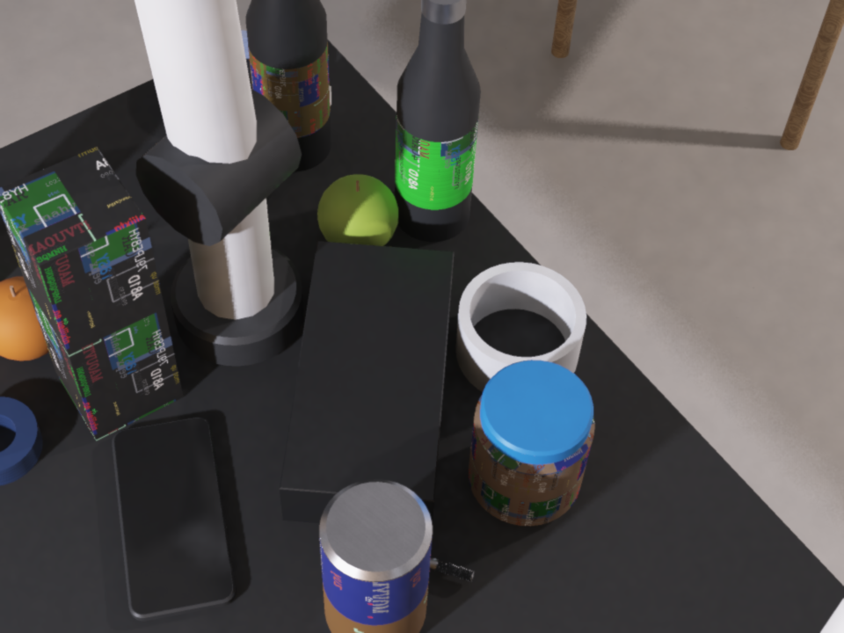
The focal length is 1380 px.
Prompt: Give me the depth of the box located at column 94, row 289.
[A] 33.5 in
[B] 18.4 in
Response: [A]

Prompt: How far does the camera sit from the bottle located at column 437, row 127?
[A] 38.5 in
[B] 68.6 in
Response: [A]

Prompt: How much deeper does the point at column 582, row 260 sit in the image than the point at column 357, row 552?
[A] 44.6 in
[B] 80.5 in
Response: [A]

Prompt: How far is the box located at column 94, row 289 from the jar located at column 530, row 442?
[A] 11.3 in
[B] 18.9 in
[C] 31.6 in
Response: [A]

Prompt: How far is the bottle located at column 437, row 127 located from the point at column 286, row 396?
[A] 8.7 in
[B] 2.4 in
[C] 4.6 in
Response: [A]

